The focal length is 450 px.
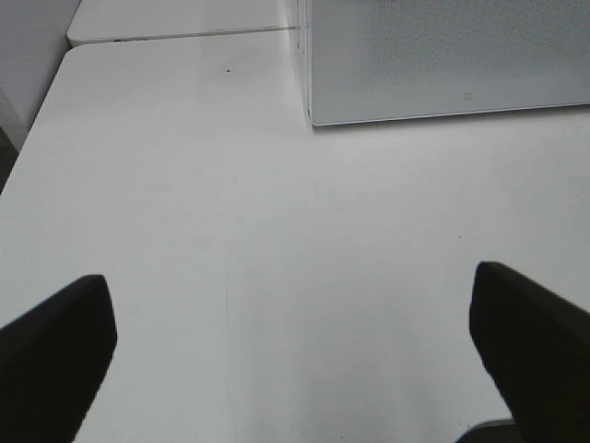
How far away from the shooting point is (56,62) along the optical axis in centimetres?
67.7

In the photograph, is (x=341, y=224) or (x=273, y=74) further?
(x=273, y=74)

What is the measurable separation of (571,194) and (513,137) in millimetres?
91

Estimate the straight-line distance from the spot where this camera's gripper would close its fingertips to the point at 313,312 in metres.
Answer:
0.28

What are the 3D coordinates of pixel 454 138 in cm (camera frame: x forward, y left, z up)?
(51.8, -18.3, 7.1)

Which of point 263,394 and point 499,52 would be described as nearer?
point 263,394

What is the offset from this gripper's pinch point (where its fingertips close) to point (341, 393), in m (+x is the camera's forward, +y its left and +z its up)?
(0.222, -0.036, -0.112)

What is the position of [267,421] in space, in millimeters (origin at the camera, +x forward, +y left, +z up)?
(333, 19, -159)

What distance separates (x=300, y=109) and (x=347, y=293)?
26.3 centimetres

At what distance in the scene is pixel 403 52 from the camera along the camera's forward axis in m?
0.46

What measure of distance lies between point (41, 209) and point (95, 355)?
432mm

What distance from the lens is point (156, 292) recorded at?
0.41 meters

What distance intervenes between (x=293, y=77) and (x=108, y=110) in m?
0.25

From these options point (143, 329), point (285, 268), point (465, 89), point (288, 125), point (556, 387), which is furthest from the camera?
point (288, 125)

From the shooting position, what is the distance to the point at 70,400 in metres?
0.10

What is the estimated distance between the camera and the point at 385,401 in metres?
0.34

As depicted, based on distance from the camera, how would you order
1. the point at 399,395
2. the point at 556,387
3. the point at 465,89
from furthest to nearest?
the point at 465,89, the point at 399,395, the point at 556,387

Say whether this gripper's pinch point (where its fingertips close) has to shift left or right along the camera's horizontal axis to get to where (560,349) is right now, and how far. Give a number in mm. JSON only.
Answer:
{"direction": "right", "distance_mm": 50}

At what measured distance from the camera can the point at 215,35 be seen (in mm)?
700

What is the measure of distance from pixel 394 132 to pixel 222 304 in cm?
28.1

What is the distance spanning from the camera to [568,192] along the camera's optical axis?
458mm

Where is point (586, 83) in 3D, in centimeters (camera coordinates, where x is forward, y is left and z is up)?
(50.6, -32.3, 13.0)

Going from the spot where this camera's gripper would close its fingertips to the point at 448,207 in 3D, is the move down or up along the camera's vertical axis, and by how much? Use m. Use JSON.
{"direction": "up", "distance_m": 0.026}

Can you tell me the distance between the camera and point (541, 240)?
422 mm

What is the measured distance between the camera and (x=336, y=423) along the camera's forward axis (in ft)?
1.08

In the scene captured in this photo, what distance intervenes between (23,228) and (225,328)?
24.6cm

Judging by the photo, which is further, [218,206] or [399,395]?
[218,206]
